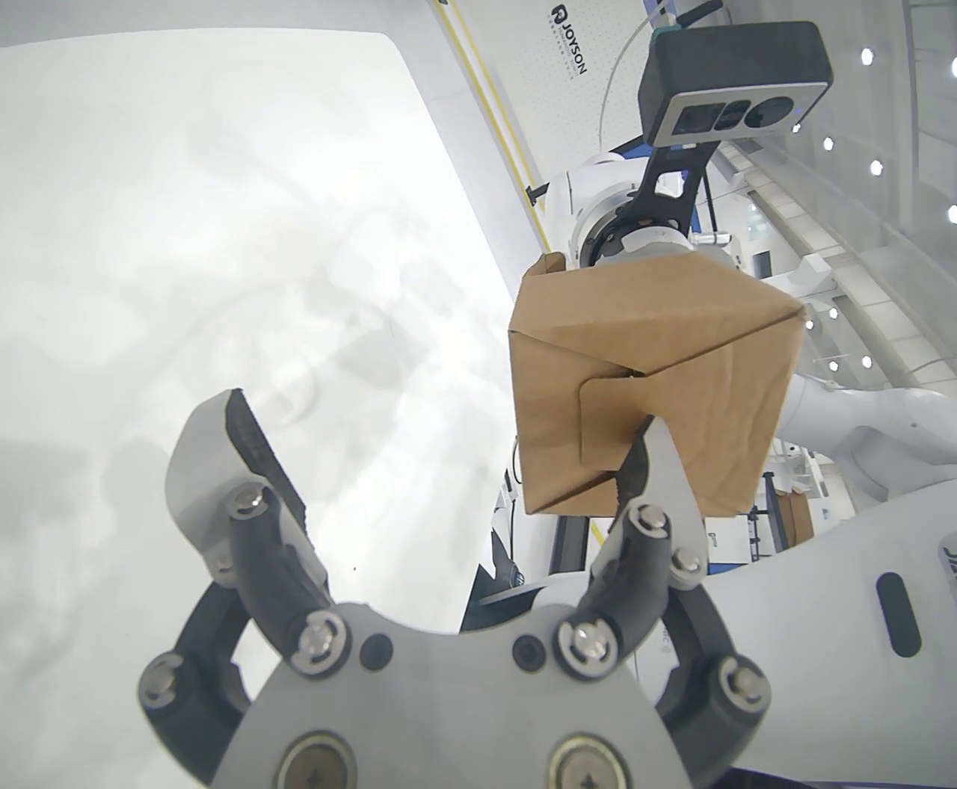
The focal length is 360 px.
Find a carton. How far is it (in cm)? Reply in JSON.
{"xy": [651, 389], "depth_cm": 11.0}
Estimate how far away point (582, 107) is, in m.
2.263
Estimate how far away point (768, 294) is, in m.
0.099
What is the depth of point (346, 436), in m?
0.325
